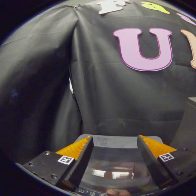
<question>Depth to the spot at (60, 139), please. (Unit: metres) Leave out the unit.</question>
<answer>0.40</answer>
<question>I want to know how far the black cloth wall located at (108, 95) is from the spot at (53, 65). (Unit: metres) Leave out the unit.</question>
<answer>0.33</answer>
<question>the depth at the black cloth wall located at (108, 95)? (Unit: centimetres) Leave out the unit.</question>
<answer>47</answer>
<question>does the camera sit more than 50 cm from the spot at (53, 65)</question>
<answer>nope</answer>
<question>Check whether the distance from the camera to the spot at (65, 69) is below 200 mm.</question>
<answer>nope</answer>
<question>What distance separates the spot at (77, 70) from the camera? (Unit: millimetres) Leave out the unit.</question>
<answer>412</answer>
